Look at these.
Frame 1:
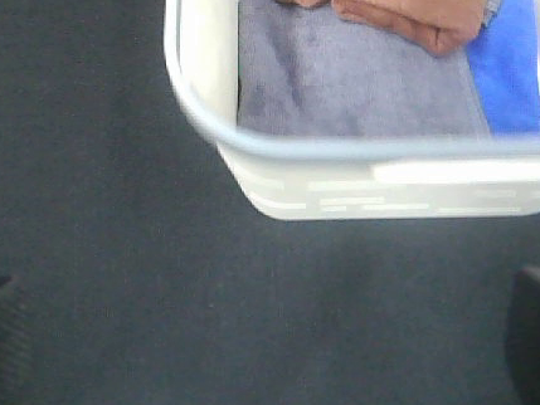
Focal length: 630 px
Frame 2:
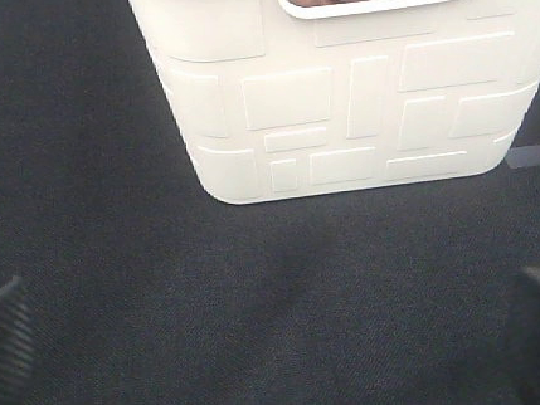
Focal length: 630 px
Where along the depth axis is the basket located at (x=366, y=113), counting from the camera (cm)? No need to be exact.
About 36 cm.
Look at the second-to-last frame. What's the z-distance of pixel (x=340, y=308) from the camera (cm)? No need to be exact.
About 43 cm.
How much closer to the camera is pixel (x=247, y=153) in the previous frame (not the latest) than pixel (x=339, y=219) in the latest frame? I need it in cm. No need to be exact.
18 cm.
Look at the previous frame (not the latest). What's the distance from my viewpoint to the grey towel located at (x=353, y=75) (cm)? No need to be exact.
About 41 cm.
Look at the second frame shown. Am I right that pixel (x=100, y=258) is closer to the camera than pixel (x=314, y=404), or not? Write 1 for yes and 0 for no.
0
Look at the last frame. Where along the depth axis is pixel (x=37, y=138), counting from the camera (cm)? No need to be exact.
About 48 cm.
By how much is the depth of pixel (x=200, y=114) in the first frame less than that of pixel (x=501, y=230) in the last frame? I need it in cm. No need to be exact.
18 cm.
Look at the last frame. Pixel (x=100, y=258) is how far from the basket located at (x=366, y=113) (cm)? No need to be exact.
About 20 cm.
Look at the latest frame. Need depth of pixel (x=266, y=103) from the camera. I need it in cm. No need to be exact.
About 35 cm.
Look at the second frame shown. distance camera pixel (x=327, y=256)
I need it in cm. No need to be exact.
About 41 cm.
